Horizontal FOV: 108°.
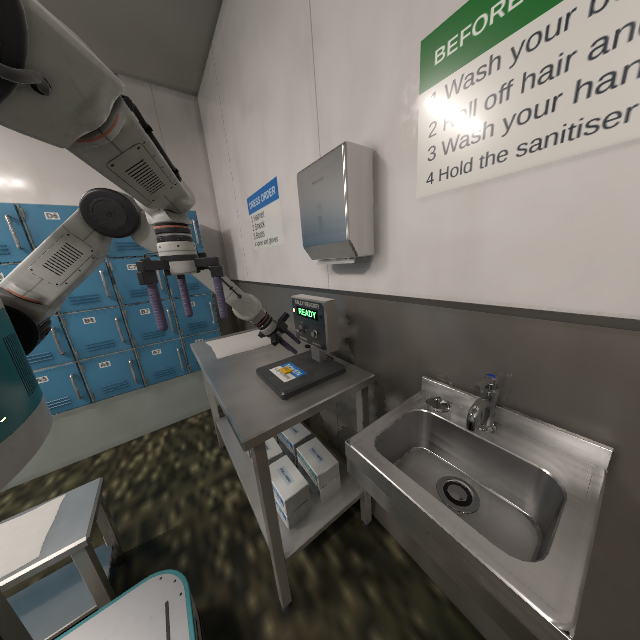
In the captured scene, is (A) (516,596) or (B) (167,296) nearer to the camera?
(A) (516,596)

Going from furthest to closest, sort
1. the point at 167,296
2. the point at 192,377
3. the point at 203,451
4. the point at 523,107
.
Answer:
the point at 192,377, the point at 167,296, the point at 203,451, the point at 523,107

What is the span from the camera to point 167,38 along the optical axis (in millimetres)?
1524

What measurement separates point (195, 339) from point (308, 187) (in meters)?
1.72

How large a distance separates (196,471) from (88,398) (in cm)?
98.0

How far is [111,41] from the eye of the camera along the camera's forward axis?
1.51 m

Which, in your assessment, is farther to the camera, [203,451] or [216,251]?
[216,251]

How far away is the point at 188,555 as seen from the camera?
110.1 cm

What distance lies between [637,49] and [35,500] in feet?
9.69

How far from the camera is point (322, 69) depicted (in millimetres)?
848

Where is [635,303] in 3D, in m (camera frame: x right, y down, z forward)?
(0.551, -0.029, 0.400)

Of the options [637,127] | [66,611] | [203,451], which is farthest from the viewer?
[203,451]

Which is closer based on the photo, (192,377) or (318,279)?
(318,279)

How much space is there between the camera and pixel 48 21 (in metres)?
0.14

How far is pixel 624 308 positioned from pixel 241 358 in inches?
49.81

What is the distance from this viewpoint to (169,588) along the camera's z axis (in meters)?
0.80

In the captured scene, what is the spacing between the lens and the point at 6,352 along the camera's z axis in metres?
0.40

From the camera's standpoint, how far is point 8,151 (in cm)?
153.5

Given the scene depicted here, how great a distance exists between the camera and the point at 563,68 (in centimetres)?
40.8

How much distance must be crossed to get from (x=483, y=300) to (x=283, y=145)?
1.17 m

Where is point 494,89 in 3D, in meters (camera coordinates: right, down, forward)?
(0.369, -0.488, 0.485)

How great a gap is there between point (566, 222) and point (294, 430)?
1.32 meters

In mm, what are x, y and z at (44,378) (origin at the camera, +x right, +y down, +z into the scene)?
(-1843, 391, 1533)
